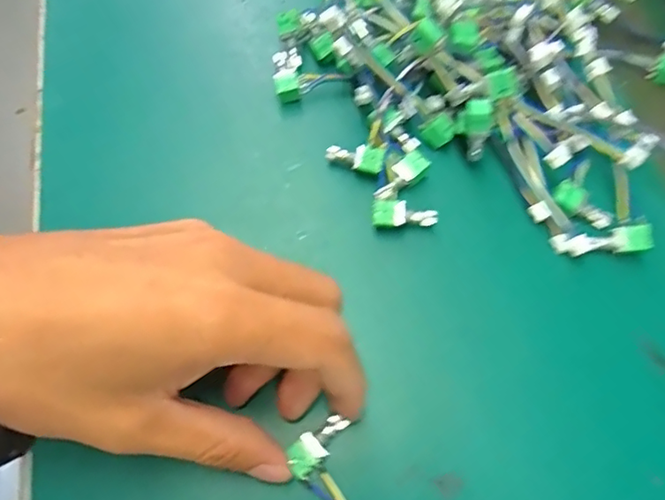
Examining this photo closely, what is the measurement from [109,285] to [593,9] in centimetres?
28.6

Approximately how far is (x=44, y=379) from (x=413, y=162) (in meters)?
0.180

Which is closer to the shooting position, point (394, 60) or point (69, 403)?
point (69, 403)

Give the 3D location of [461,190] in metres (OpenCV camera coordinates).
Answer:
(0.063, -0.029, 0.271)

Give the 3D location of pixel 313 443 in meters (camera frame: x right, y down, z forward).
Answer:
(-0.008, 0.076, 0.220)

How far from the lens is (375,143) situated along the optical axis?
0.271 metres

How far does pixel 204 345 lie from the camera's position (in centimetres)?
16.7

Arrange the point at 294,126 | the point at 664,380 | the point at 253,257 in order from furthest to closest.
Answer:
the point at 294,126 > the point at 664,380 > the point at 253,257

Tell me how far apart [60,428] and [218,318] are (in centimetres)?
6.4

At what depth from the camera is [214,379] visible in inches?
9.20

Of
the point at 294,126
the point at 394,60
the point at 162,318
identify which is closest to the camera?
the point at 162,318

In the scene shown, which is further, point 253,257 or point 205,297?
point 253,257

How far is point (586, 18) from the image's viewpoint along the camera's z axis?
0.302 meters

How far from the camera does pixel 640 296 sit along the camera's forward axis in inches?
9.94

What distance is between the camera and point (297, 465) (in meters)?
0.216

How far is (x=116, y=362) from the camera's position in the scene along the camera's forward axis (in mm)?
168

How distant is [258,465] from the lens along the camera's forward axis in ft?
0.673

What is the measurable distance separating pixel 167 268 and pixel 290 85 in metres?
0.149

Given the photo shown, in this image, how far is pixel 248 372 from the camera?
0.226m

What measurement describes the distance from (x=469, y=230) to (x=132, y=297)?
0.161 m

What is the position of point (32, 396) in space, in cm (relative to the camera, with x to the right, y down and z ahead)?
(-9.1, 4.4, 17.2)

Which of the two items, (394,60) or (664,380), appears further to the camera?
(394,60)

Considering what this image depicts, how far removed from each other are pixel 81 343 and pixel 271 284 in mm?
60
